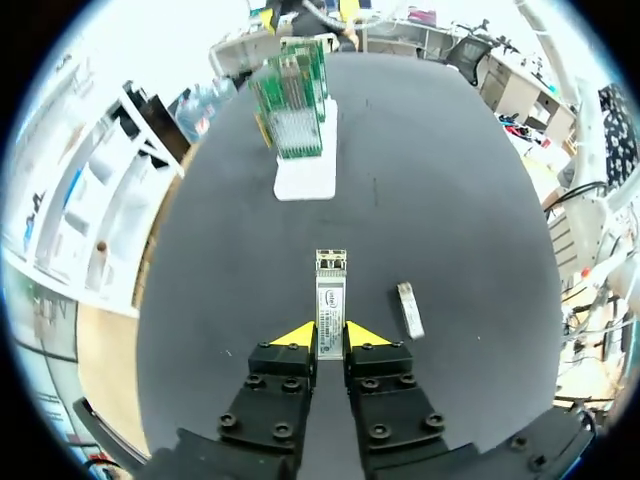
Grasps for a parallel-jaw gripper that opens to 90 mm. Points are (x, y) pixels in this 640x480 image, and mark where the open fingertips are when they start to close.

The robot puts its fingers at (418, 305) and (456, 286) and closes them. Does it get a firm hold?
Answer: No

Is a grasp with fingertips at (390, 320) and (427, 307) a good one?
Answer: Yes

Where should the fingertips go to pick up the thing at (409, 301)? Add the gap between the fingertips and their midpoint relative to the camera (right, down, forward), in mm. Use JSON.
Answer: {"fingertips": [[392, 316], [424, 306]], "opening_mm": 36, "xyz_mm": [83, 70, 202]}

